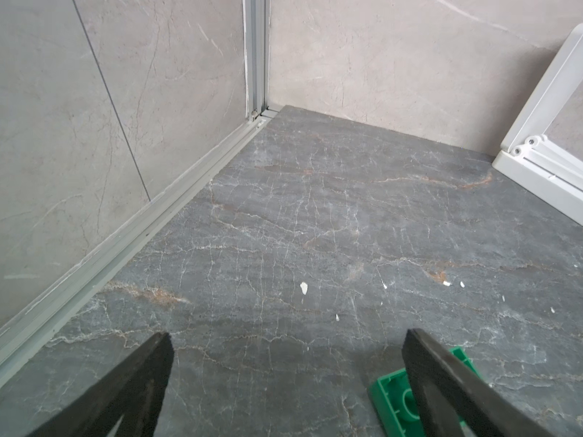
What distance separates the surface at x=235, y=367 from the camera?
approximately 16.7 centimetres
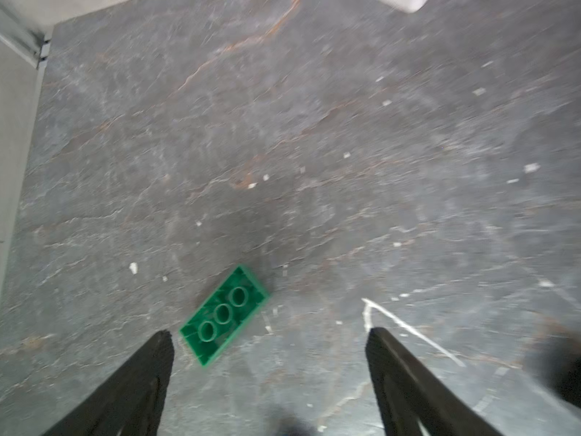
What distance separates the surface at x=424, y=58 from the camera?
approximately 22.5 centimetres
